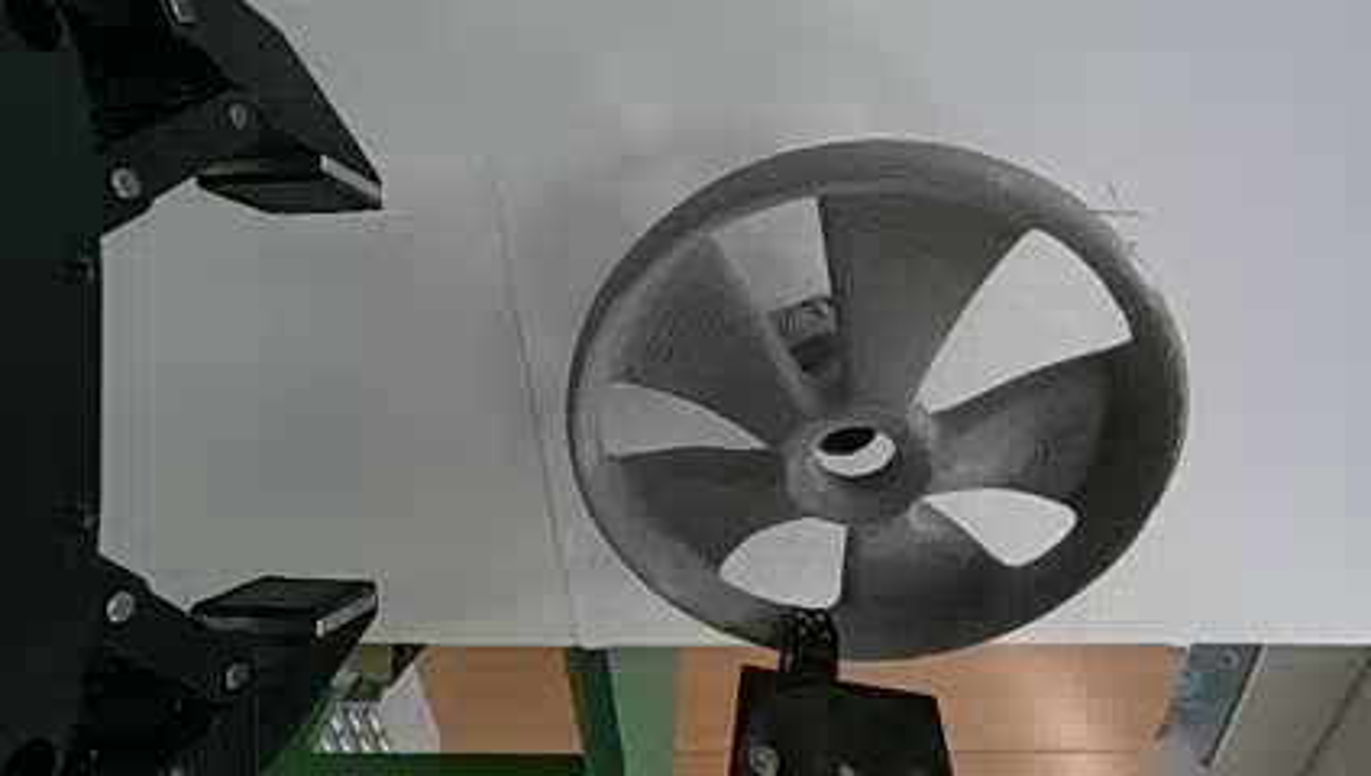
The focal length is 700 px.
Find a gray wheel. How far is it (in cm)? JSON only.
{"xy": [1068, 438], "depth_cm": 34.0}
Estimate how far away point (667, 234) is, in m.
0.282
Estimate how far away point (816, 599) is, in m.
0.566
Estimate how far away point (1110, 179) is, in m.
0.400
